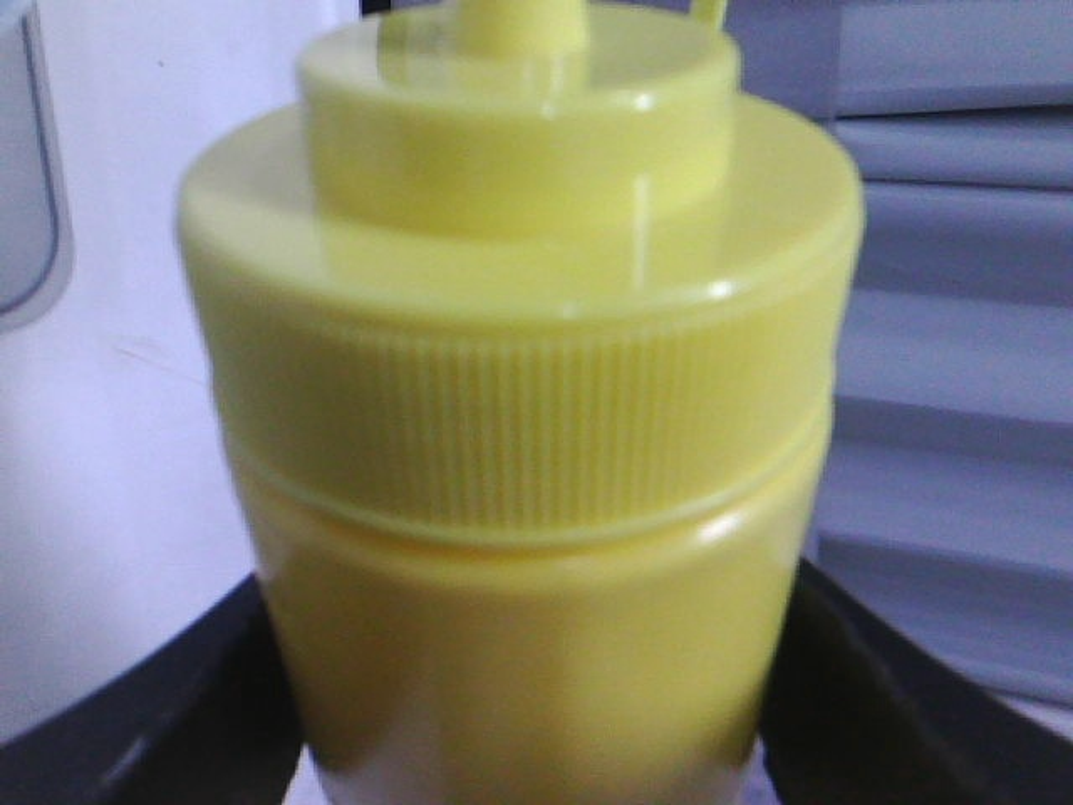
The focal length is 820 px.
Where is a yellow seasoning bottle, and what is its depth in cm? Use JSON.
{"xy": [520, 284], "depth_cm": 5.8}
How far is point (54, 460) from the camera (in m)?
0.238
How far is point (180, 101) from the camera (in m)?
0.262
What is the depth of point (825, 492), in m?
0.931
